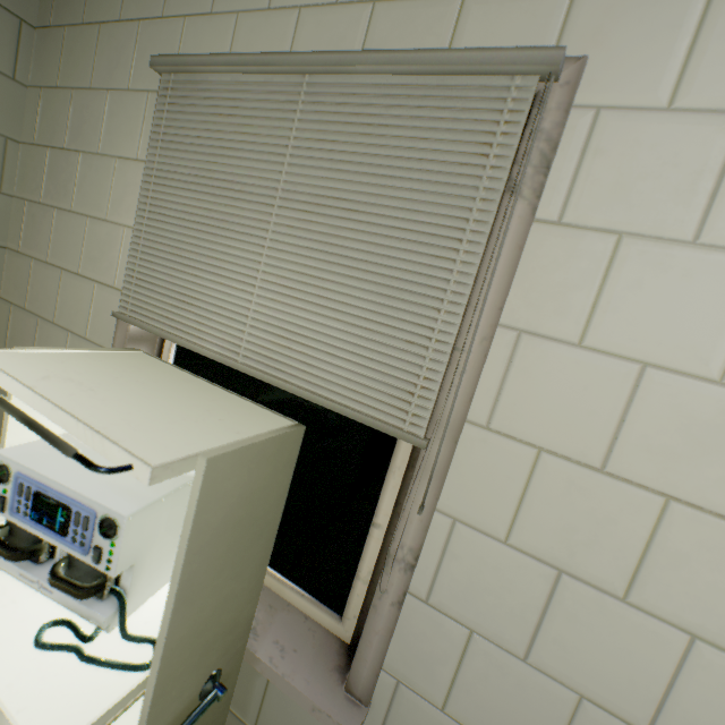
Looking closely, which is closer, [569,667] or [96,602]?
[96,602]

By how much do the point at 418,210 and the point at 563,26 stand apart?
49cm

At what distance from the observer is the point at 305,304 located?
1049mm

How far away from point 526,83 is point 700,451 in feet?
2.82

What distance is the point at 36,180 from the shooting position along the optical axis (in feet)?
5.49

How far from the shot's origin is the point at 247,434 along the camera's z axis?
2.28 feet

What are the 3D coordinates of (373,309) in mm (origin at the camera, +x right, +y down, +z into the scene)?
(29, -140, 963)

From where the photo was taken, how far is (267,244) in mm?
1098

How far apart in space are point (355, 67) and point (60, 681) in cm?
141

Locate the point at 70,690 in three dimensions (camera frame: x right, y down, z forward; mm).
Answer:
(-468, 527, 582)

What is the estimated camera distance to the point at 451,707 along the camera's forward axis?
0.94m

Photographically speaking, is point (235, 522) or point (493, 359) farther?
point (493, 359)

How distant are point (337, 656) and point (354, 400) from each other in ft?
2.74

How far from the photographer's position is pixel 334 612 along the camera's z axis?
122cm

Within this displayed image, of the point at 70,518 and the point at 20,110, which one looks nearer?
the point at 70,518

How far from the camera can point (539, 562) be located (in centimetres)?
85

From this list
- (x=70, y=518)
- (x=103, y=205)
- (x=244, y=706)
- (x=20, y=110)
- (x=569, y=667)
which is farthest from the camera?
(x=20, y=110)

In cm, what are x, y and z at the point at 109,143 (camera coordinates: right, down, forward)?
(-102, -88, 146)

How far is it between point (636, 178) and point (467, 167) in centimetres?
35

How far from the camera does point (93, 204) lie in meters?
1.51

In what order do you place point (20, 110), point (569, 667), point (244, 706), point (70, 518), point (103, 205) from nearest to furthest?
point (70, 518), point (569, 667), point (244, 706), point (103, 205), point (20, 110)

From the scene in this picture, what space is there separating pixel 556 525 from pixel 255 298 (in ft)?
3.31

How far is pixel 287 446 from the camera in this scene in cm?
77
